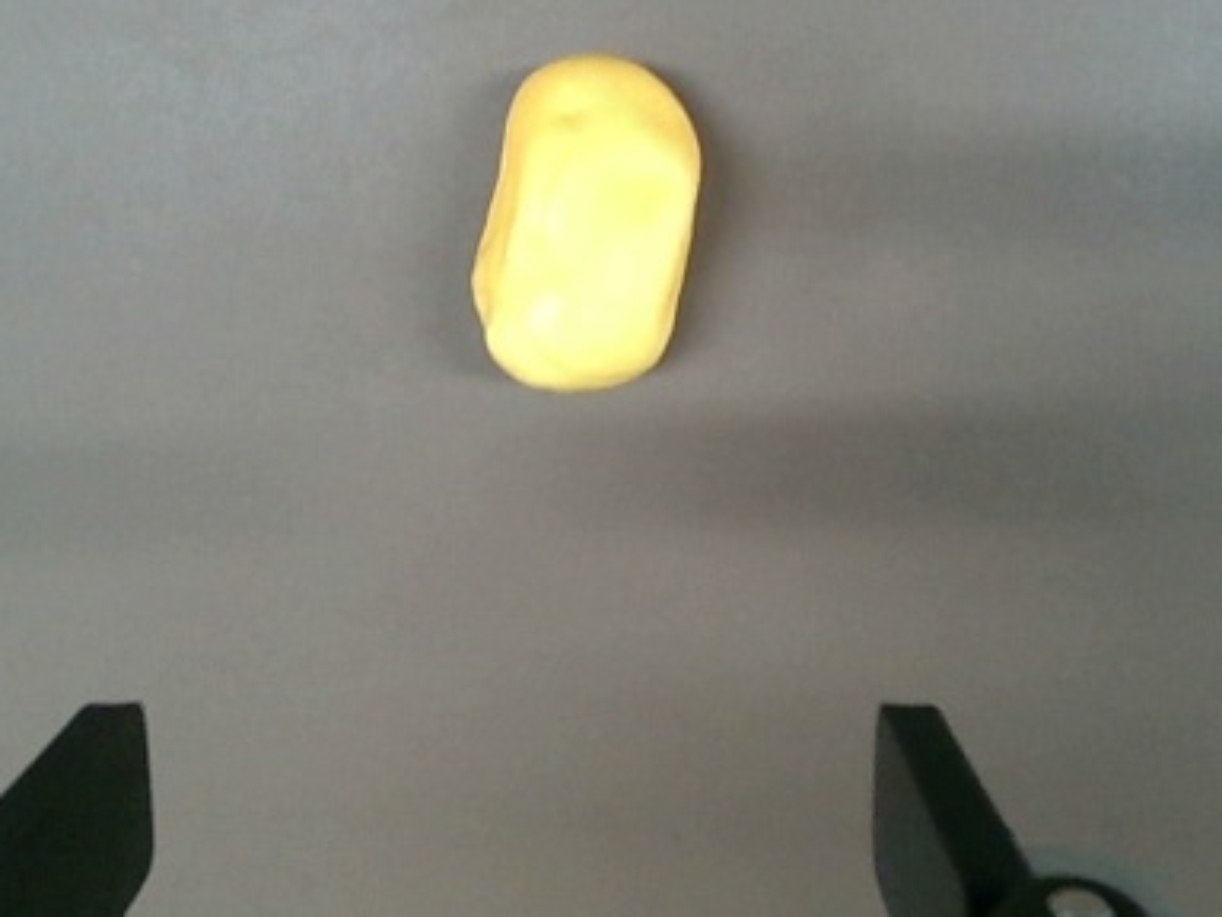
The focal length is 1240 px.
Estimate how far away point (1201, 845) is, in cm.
38.3
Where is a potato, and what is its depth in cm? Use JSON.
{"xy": [583, 224], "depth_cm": 31.4}
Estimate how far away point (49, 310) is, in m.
0.375
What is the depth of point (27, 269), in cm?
37.3
